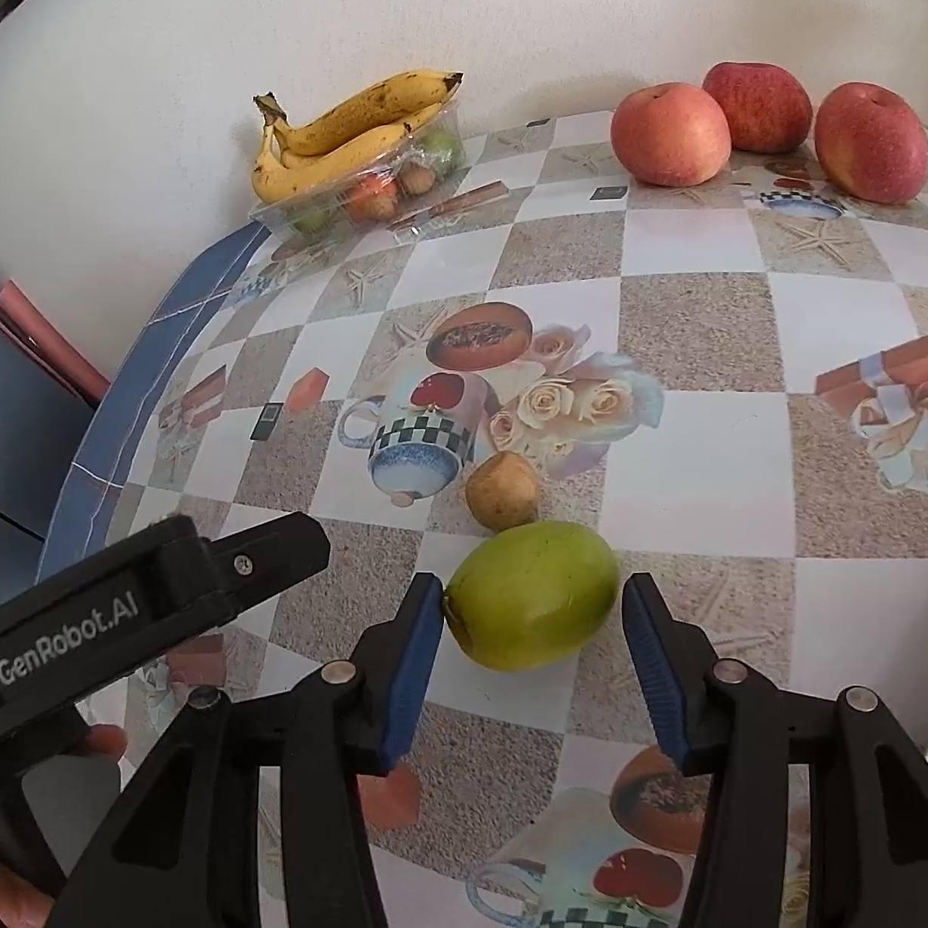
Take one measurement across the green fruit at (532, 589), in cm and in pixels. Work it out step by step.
Real size ≈ 3.7 cm
Endpoints: (515, 527), (552, 663)
Size in the image = sqrt((552 - 515)^2 + (663 - 527)^2) = 141 px
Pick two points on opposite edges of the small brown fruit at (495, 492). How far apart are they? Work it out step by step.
Real size ≈ 2.5 cm
Endpoints: (465, 502), (540, 479)
Size in the image = sqrt((540 - 465)^2 + (502 - 479)^2) = 78 px
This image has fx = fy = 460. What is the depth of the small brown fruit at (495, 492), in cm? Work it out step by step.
Depth = focal length * real size / size in the image = 460 * 2.5 / 78 = 14.7 cm
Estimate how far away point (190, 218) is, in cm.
44.9
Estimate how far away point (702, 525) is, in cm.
13.8
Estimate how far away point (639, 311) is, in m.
0.182
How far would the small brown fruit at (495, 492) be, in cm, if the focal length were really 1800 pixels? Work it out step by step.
Depth = focal length * real size / size in the image = 1800 * 2.5 / 78 = 57.7 cm
